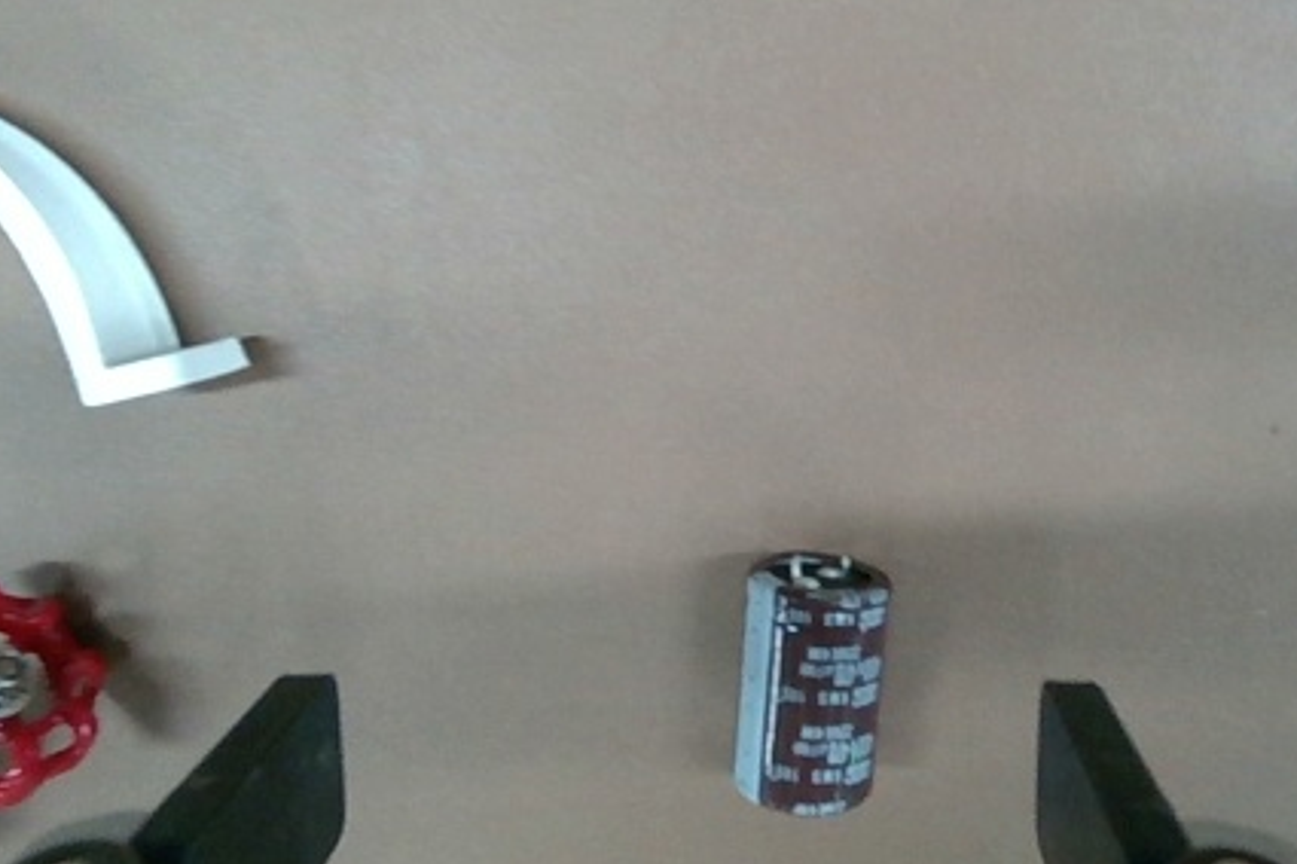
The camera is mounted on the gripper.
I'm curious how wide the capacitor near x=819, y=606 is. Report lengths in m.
roughly 0.028 m

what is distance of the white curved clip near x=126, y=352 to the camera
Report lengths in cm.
roughly 25.9 cm

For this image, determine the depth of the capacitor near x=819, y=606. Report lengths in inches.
roughly 9.2 in

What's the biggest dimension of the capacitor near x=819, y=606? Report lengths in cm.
roughly 5.1 cm

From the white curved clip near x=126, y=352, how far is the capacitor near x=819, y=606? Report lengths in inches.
roughly 6.3 in

